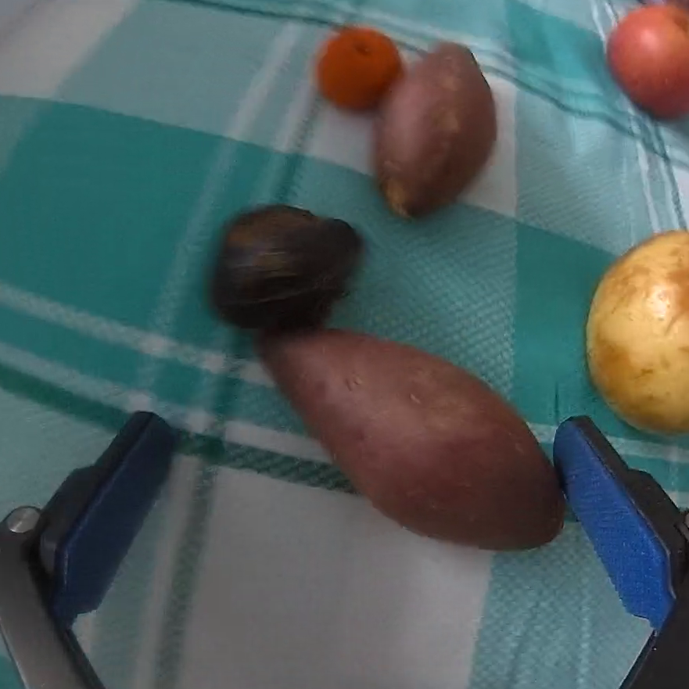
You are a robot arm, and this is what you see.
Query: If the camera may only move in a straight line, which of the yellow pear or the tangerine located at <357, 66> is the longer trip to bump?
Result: the tangerine
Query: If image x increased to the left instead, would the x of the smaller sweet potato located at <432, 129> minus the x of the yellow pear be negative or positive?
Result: positive
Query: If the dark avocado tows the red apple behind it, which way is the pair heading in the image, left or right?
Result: left
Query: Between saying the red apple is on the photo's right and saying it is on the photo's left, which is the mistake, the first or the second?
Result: the second
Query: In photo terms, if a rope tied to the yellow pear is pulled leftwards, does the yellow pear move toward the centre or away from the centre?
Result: toward the centre
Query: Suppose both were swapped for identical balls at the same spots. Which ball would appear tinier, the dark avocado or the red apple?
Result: the red apple
